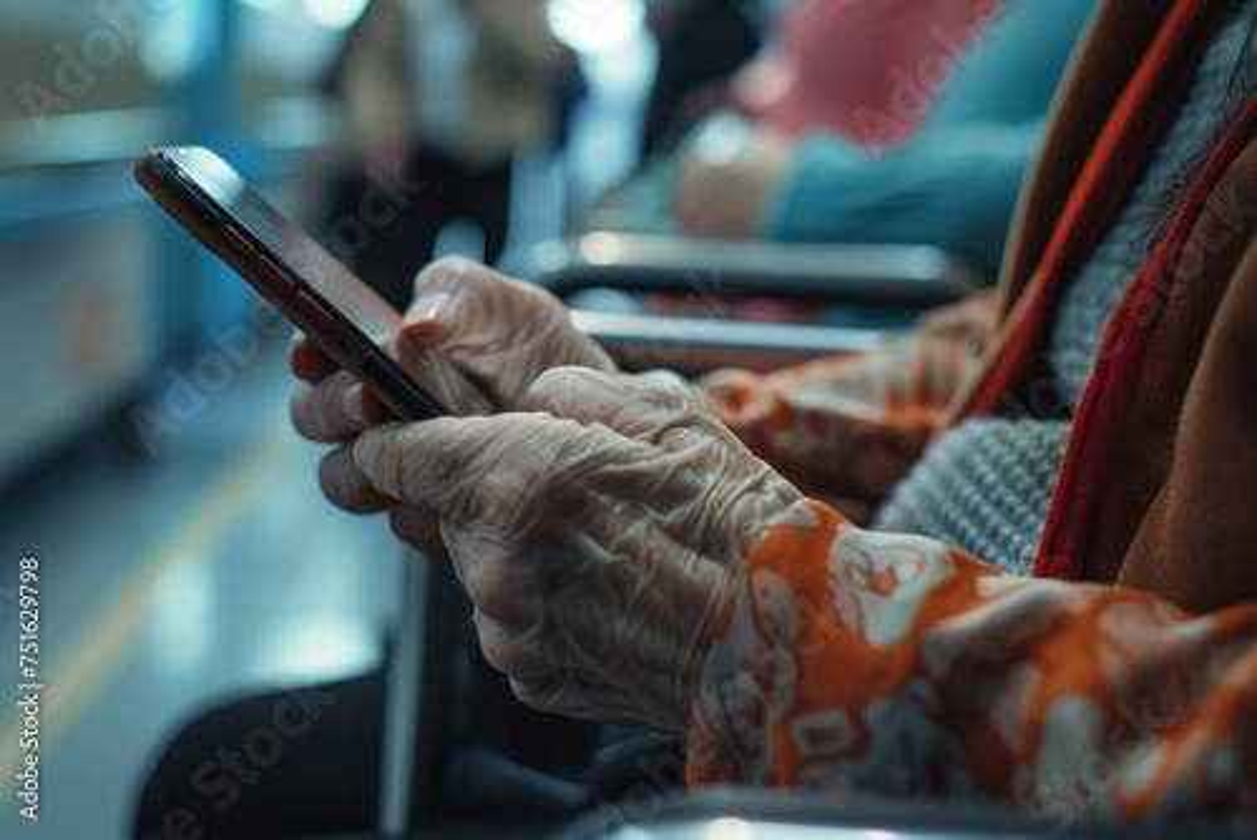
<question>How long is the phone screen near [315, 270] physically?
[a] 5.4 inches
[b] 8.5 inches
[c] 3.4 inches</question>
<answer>[a]</answer>
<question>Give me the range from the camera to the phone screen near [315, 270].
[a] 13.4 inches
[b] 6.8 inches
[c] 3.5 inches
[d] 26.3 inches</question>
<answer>[d]</answer>
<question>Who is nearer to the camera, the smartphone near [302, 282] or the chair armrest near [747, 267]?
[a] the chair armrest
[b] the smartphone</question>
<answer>[b]</answer>
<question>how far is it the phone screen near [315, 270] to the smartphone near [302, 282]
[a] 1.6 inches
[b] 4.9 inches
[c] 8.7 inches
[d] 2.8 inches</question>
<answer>[a]</answer>
